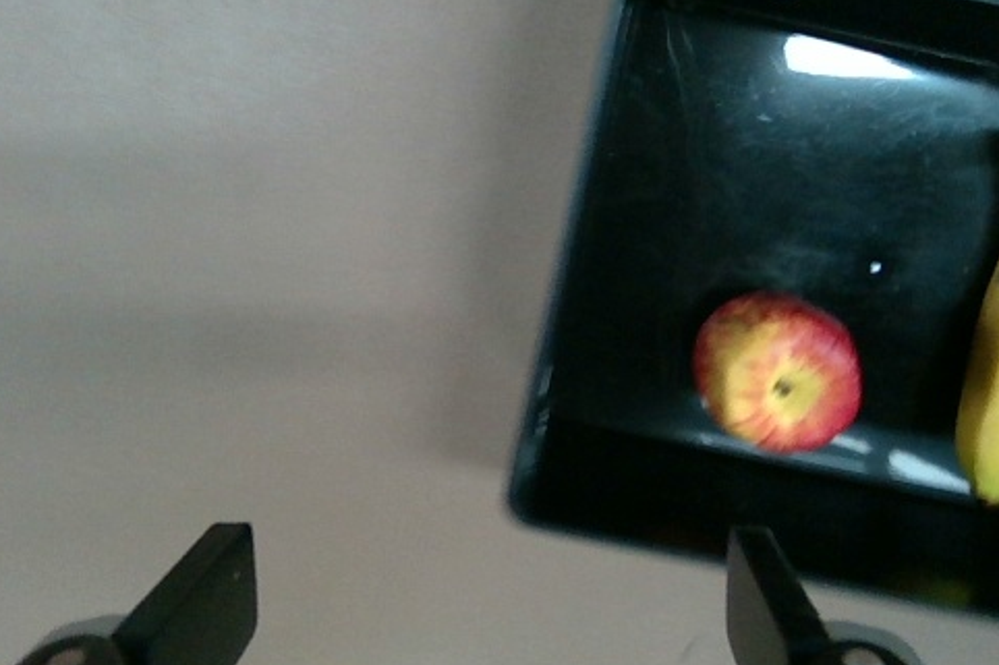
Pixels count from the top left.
Query: Would cropping away the right half of this picture keep the apple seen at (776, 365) in view?
Result: No.
Query: The apple gets reached by a sideways scan starting at the image centre if the scan goes which way, left or right?
Result: Right.
